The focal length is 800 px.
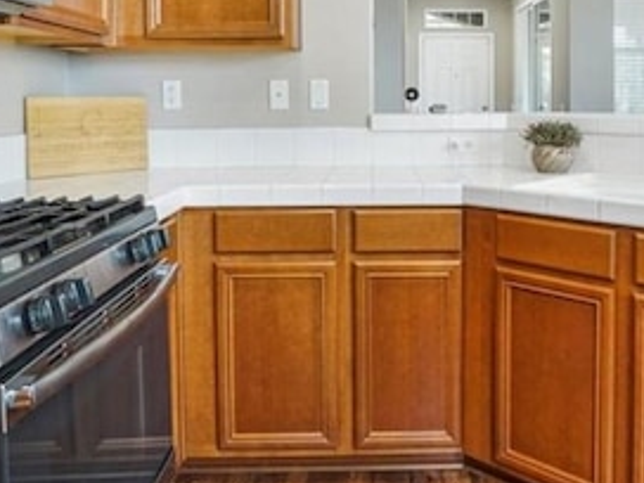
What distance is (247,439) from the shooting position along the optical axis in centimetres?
244

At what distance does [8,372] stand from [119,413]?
48 centimetres

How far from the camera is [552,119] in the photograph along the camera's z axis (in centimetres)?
265

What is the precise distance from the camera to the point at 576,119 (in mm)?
2654

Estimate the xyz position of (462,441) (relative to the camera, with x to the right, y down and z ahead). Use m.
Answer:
(0.43, 0.59, 2.42)

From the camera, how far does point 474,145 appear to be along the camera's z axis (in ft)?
9.38

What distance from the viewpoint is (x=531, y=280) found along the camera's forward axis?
2133 millimetres

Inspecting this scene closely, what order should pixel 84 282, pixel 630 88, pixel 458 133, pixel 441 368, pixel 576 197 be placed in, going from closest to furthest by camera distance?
pixel 84 282, pixel 576 197, pixel 441 368, pixel 458 133, pixel 630 88

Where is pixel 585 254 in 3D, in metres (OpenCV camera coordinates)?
(0.67, 0.03, 1.97)

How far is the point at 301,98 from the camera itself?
2861mm

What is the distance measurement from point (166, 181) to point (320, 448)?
916 millimetres

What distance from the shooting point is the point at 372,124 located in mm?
2861

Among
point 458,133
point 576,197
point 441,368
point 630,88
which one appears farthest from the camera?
point 630,88

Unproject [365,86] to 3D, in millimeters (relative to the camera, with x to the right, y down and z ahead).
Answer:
(164, -565, 2849)

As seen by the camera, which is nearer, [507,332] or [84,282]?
[84,282]

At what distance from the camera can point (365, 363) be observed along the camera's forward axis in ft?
7.84

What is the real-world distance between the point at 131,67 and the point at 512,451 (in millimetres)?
1809

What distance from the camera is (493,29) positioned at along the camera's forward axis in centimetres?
963

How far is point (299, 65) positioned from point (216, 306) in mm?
965

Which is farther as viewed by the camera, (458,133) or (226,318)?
(458,133)

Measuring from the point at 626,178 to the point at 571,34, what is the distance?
16.5ft

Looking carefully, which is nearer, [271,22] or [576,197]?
[576,197]

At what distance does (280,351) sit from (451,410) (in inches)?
21.1
